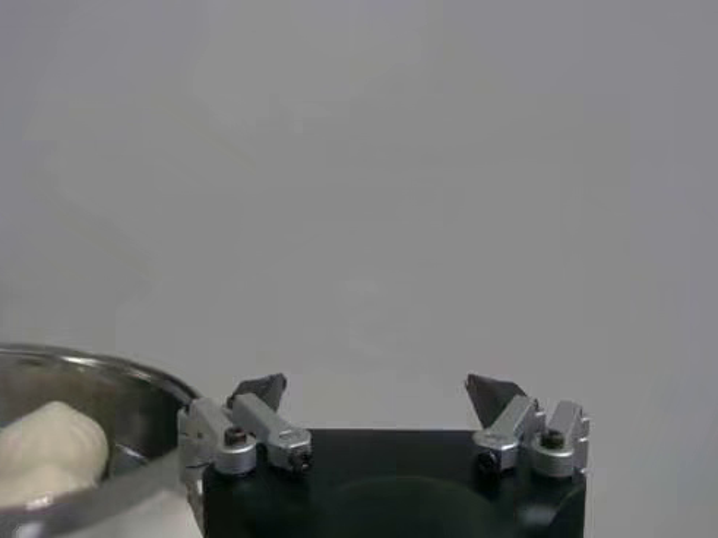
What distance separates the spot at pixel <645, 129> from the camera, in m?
0.438 meters
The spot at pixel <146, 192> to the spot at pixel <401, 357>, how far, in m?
0.453 meters
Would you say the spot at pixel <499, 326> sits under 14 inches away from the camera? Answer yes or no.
no
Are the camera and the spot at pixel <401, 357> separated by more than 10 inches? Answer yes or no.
yes
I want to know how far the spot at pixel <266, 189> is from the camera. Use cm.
61.1 centimeters
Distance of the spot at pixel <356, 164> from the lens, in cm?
56.4 centimeters
